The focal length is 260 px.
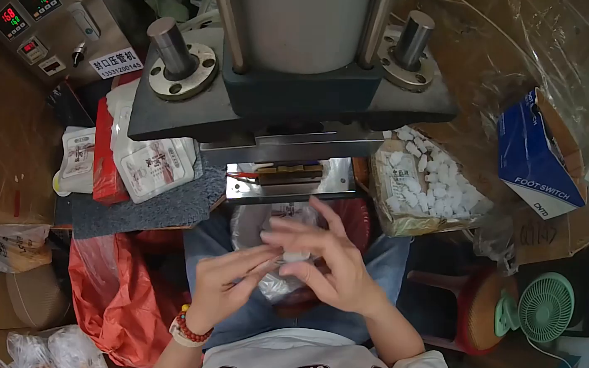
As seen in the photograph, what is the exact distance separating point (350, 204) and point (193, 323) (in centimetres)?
52.2

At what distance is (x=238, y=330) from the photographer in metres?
0.462

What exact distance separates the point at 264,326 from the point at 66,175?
20.92 inches

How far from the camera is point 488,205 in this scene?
34.7cm

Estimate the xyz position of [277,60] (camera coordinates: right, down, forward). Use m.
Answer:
(-0.007, -0.065, 0.125)

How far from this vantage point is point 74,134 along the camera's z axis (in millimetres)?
398

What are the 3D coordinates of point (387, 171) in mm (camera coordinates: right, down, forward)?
(163, -22, 425)

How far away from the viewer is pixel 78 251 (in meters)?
0.532

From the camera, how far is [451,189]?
1.324 feet

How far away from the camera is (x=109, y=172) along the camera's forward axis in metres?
0.373

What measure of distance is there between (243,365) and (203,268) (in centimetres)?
15.5

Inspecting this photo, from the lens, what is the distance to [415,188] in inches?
16.39

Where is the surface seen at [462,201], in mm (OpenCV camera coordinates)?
(297, 28, 378)

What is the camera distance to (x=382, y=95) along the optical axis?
0.170 metres

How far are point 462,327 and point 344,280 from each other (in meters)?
0.747

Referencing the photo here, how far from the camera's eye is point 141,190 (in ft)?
1.321
